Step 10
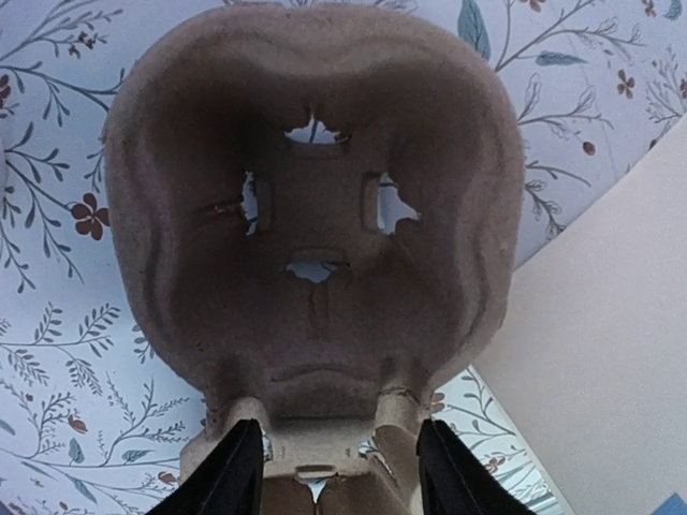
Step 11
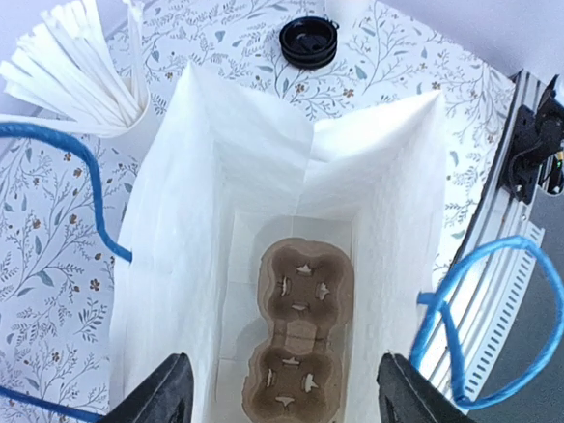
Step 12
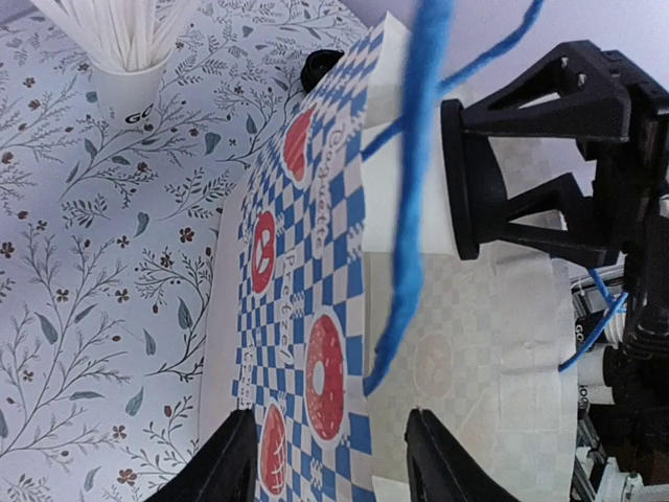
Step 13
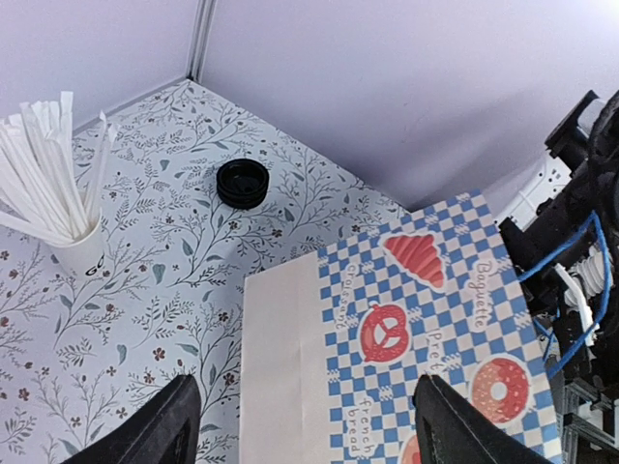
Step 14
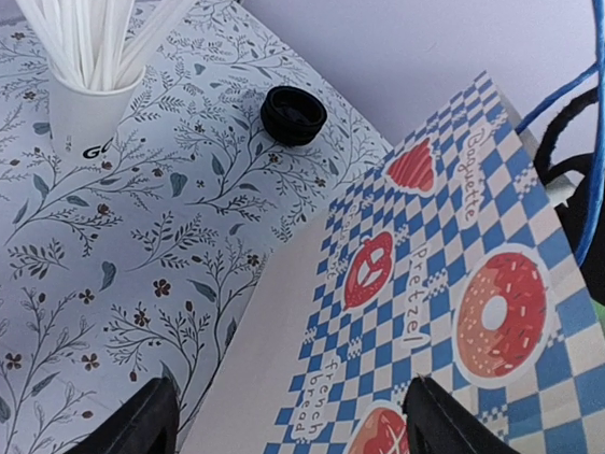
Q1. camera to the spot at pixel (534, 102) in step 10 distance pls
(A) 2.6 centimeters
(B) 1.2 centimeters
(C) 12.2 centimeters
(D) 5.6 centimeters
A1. C

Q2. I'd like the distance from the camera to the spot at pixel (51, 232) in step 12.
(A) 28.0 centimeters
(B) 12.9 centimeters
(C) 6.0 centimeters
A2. A

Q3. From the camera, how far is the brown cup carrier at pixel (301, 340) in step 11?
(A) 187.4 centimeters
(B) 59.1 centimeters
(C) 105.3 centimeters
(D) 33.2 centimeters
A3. D

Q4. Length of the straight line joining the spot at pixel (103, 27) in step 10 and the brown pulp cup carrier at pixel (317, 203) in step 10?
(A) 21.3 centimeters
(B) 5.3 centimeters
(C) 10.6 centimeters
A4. C

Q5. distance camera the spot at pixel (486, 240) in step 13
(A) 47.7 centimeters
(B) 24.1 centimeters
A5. B

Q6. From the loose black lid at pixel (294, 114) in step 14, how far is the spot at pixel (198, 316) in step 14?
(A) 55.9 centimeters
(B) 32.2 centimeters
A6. B

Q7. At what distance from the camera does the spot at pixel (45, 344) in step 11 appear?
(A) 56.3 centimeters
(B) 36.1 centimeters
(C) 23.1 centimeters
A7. B

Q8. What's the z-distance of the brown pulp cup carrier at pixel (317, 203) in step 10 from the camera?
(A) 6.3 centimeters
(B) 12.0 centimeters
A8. B

